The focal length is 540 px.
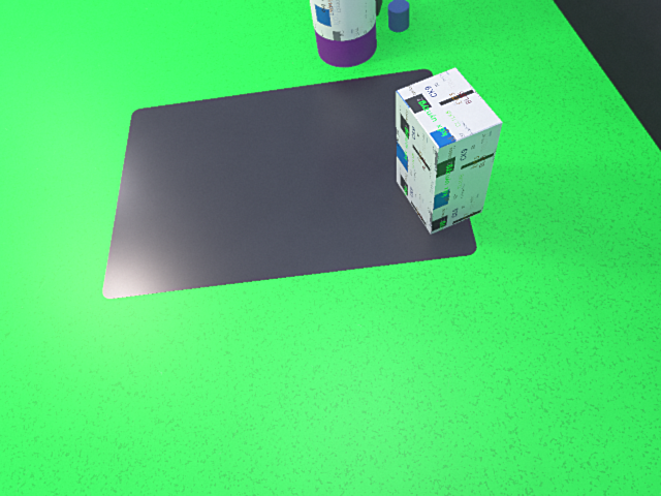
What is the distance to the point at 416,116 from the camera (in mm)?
445

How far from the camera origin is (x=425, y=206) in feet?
1.687

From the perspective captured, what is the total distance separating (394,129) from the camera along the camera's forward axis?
60.9cm

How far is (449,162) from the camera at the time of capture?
0.447 metres

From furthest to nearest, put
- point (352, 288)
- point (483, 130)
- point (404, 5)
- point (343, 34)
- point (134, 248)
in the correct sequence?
point (404, 5) → point (343, 34) → point (134, 248) → point (352, 288) → point (483, 130)

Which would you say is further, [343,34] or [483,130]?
[343,34]

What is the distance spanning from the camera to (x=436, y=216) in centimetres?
50.9

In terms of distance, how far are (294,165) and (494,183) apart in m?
0.213

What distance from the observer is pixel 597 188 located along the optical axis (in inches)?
21.26

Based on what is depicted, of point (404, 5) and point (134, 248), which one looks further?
point (404, 5)

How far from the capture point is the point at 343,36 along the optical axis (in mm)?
633

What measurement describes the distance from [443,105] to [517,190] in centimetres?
15.2

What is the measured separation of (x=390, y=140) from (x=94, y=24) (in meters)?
0.486

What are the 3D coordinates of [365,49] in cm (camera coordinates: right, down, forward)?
(4.2, -24.2, 65.7)

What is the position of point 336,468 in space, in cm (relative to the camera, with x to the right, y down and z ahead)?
(0.5, 17.6, 43.1)

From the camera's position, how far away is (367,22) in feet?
2.064

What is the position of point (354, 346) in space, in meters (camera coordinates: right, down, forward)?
(0.022, 0.088, 0.482)

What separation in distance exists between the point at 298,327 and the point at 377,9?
44.1 cm

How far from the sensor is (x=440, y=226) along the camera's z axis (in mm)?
528

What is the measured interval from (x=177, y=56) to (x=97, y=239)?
288mm

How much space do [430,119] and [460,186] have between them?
0.074 meters

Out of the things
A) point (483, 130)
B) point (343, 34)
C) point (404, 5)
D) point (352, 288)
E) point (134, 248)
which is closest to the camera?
point (483, 130)

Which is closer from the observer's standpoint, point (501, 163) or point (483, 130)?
point (483, 130)
